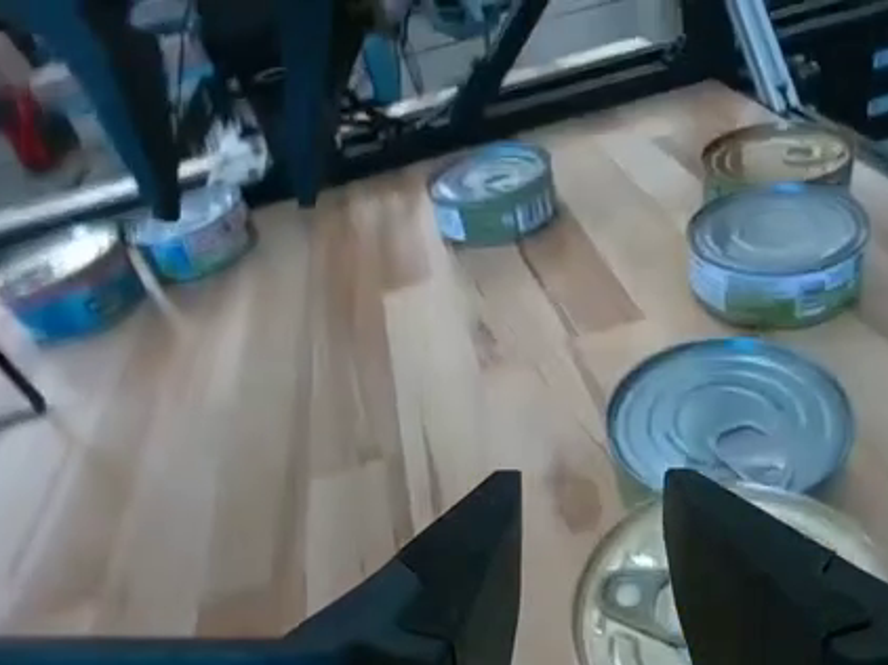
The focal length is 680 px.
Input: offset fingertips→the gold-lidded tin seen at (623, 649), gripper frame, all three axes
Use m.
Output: 0.012 meters right / 0.070 meters down / 0.047 meters forward.
